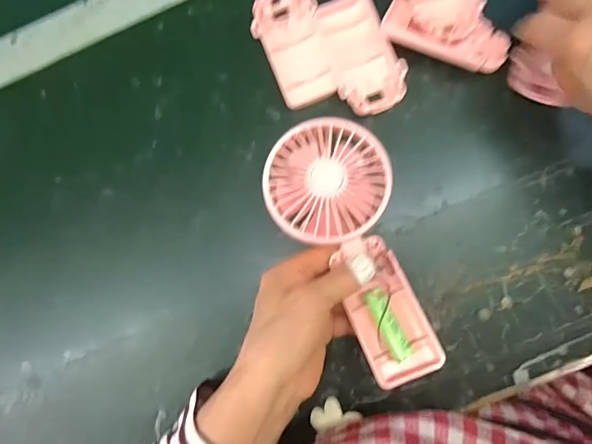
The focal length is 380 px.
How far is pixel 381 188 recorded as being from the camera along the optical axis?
26.6 cm

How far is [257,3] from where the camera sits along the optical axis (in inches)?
12.20

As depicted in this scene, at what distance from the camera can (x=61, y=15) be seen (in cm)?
33.5

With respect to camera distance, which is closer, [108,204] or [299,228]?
[299,228]

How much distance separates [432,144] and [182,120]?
8.16 inches

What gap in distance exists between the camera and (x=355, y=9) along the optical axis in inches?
12.19

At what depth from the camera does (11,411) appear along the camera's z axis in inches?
12.02

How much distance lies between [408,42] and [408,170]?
0.098 m

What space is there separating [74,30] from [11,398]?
320 mm

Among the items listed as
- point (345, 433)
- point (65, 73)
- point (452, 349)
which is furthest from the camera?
point (65, 73)

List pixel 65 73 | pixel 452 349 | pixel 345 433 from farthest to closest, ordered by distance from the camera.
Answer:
pixel 65 73 → pixel 452 349 → pixel 345 433

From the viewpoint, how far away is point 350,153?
0.269 meters

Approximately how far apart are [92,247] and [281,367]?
7.83 inches

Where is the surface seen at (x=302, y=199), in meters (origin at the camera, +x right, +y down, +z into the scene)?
(0.005, -0.015, 0.264)

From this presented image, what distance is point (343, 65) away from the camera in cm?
30.5

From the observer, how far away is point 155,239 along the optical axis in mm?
320

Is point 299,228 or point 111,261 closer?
point 299,228

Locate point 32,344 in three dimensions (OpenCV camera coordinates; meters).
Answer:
(-0.217, 0.101, 0.310)

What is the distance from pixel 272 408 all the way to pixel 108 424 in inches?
6.36

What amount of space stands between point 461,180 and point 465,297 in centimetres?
9.1

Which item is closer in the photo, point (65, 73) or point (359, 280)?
point (359, 280)

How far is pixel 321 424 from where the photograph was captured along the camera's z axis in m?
0.265

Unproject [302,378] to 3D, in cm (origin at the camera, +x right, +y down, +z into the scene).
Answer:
(0.4, 9.7, 23.8)
